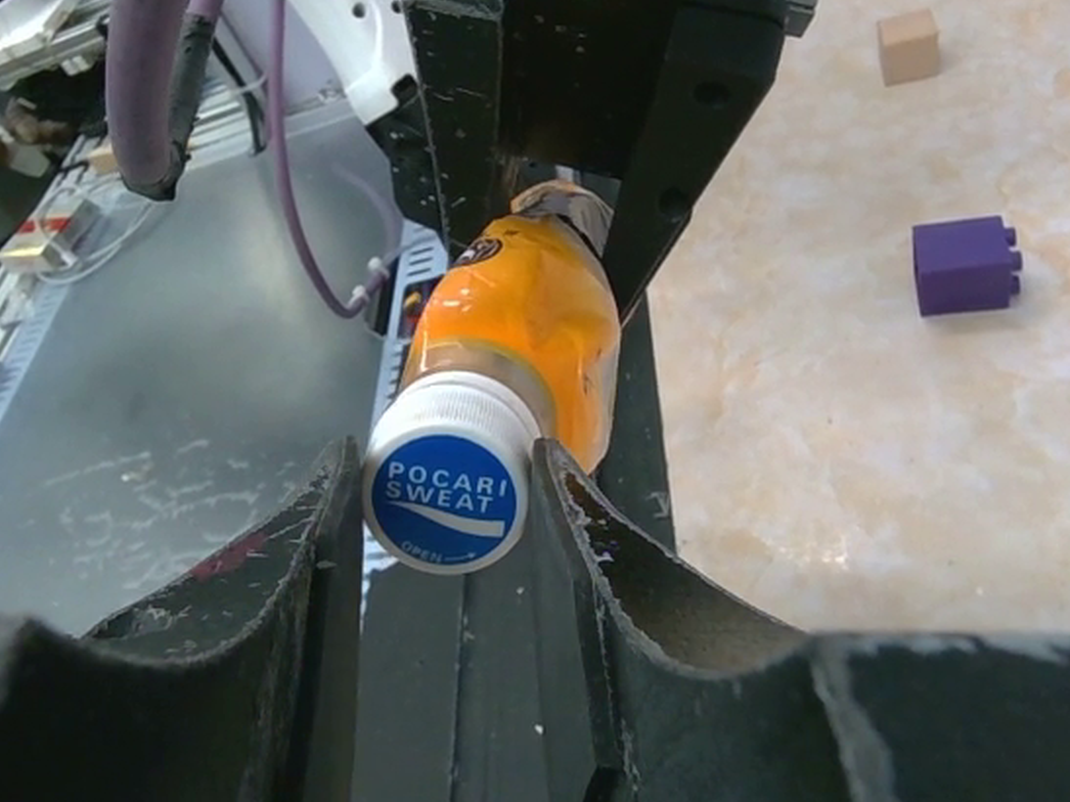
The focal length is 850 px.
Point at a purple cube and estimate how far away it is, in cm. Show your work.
Location: (969, 265)
Edges: (962, 219), (973, 310)
Size in the image = √((973 − 962)² + (310 − 219)²) = 92 px
Physical size ≈ 4.3 cm
Distance from the camera = focal length × physical size / size in the image = 850 × 4.3 / 92 = 39.7 cm
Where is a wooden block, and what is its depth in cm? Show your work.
Location: (906, 34)
Edges: (904, 15), (914, 78)
Size in the image = √((914 − 904)² + (78 − 15)²) = 64 px
Physical size ≈ 3.9 cm
Distance from the camera = focal length × physical size / size in the image = 850 × 3.9 / 64 = 51.8 cm
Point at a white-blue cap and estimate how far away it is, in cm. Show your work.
Location: (456, 431)
Edges: (431, 572), (464, 371)
Size in the image = √((464 − 431)² + (572 − 371)²) = 204 px
Physical size ≈ 3.5 cm
Distance from the camera = focal length × physical size / size in the image = 850 × 3.5 / 204 = 14.6 cm
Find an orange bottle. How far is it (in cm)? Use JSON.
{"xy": [509, 372], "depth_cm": 16.0}
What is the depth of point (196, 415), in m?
0.572
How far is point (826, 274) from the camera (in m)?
0.452
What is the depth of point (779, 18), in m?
0.161
